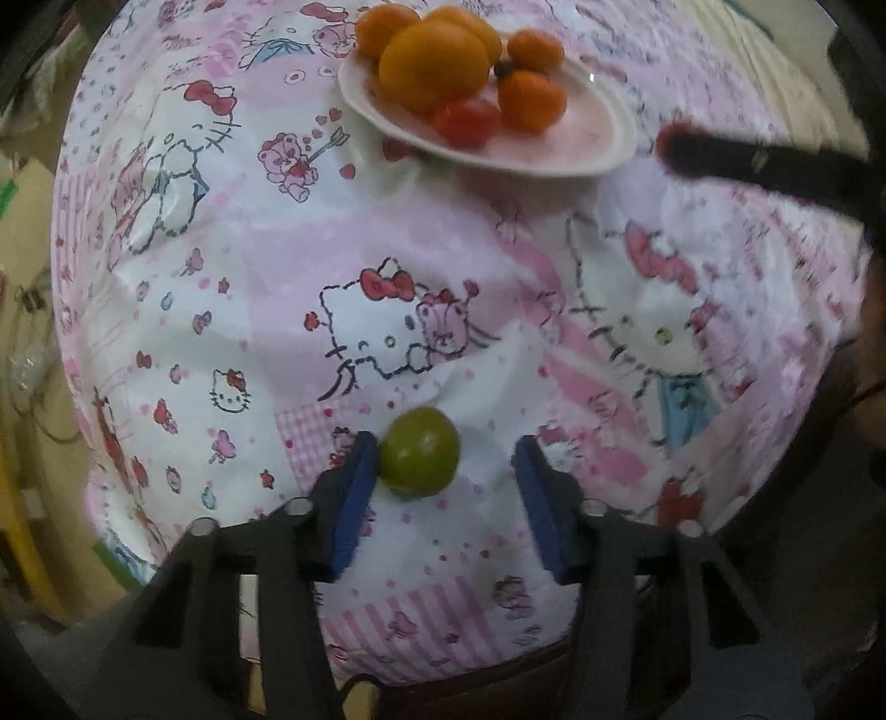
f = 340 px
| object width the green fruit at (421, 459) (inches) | 1.2 |
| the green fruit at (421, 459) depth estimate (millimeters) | 110 |
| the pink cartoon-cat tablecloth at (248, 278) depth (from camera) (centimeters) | 12.5 |
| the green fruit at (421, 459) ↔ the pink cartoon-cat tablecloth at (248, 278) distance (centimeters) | 10.2 |
